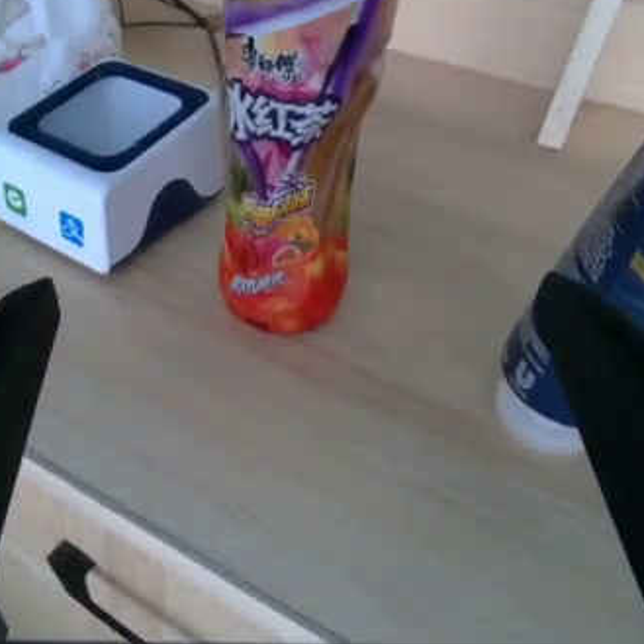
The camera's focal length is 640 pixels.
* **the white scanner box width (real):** 13.7 centimetres.
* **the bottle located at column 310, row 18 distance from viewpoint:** 21.3 centimetres.
